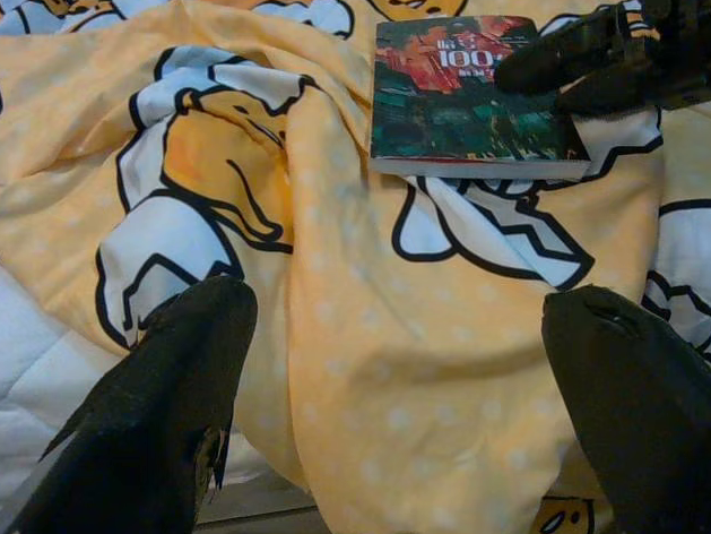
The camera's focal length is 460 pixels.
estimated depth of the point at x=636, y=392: 7.1 cm.
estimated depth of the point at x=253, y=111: 35.0 cm.
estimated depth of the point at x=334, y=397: 24.9 cm.
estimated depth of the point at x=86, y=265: 30.1 cm.
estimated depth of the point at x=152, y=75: 34.4 cm.
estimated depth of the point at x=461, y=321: 25.5 cm.
